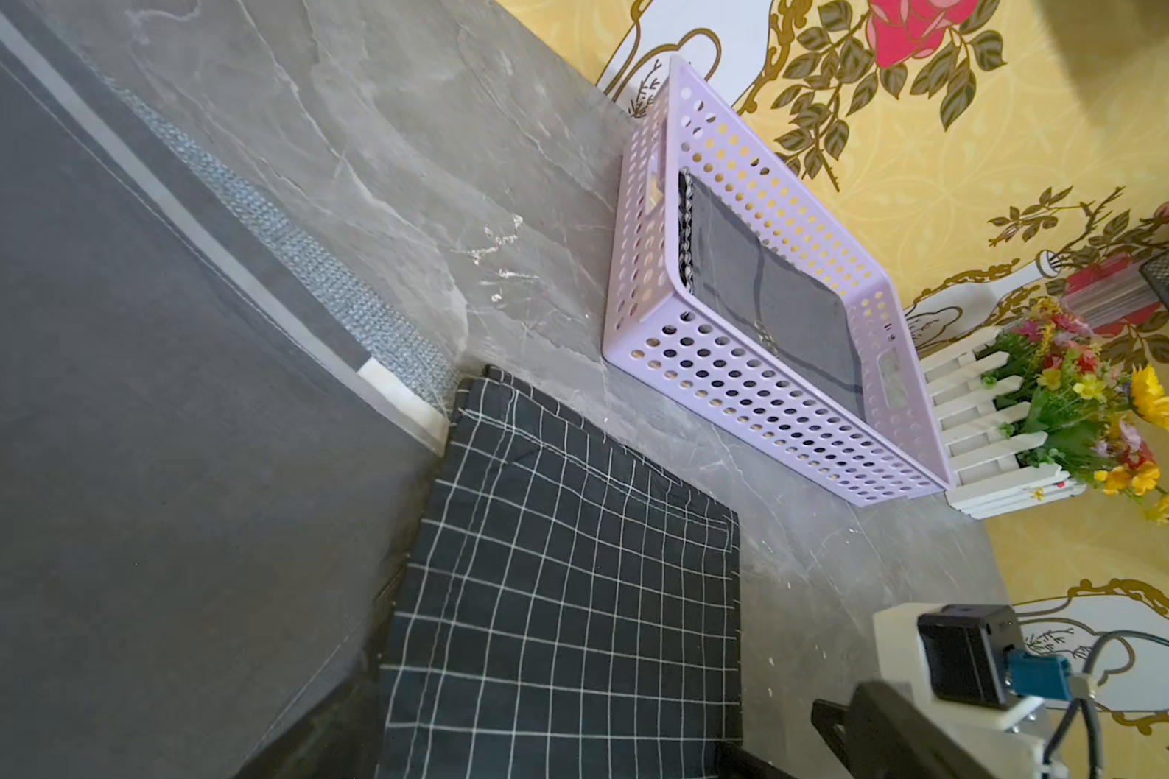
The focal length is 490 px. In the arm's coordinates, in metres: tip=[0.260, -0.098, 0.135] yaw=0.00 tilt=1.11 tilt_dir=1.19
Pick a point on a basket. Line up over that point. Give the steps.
Basket: at (879, 458)
Spot straight below the gripper: (403, 717)
Gap right in the image ≈ 0.322 m
Gap up in the image ≈ 0.169 m
Image right, in the arm's axes = (cos(yaw), sin(yaw)) = (cos(0.00), sin(0.00)) = (1.000, 0.000)
Image up, in the arm's axes = (-sin(yaw), cos(yaw)) = (0.000, 1.000)
Move = gap right × image right + gap up × image up = 0.322 × (1.000, 0.000) + 0.169 × (0.000, 1.000) = (0.322, 0.169) m
Target = tip + move = (0.260, -0.098) + (0.322, 0.169) = (0.582, 0.071) m
Length of the move = √(0.322² + 0.169²) = 0.364 m
Already lined up (within 0.02 m)? 0.364 ≥ 0.02, so no
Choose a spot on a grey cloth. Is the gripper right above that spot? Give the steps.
Grey cloth: at (737, 277)
Spot straight below the gripper: (403, 717)
Gap right in the image ≈ 0.211 m
Gap up in the image ≈ 0.307 m
Image right, in the arm's axes = (cos(yaw), sin(yaw)) = (cos(0.00), sin(0.00)) = (1.000, 0.000)
Image up, in the arm's axes = (-sin(yaw), cos(yaw)) = (0.000, 1.000)
Move = gap right × image right + gap up × image up = 0.211 × (1.000, 0.000) + 0.307 × (0.000, 1.000) = (0.211, 0.307) m
Target = tip + move = (0.260, -0.098) + (0.211, 0.307) = (0.471, 0.209) m
Length of the move = √(0.211² + 0.307²) = 0.373 m
Lined up (within 0.02 m)? 0.373 ≥ 0.02, so no
